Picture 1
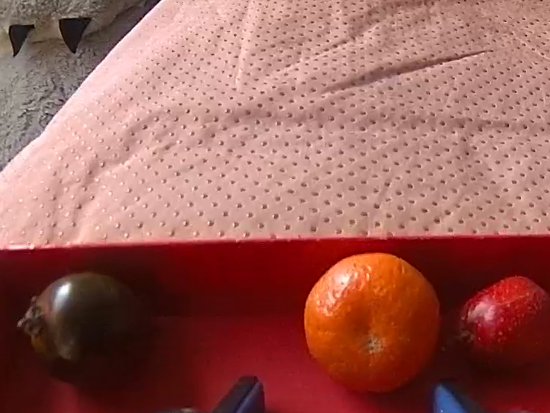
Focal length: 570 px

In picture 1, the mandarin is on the right.
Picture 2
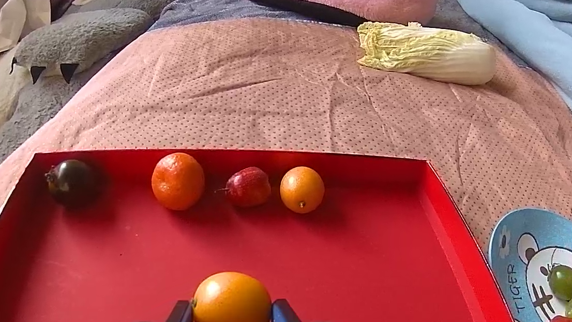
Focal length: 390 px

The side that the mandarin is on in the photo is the left.
